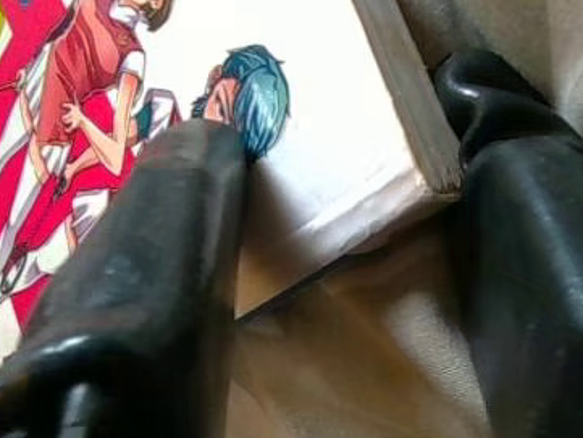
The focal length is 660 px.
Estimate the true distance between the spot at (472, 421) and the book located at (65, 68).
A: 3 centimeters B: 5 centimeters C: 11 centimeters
C
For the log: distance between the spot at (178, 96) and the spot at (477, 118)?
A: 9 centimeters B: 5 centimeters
B
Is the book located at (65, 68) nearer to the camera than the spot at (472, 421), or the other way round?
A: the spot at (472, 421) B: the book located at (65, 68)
A
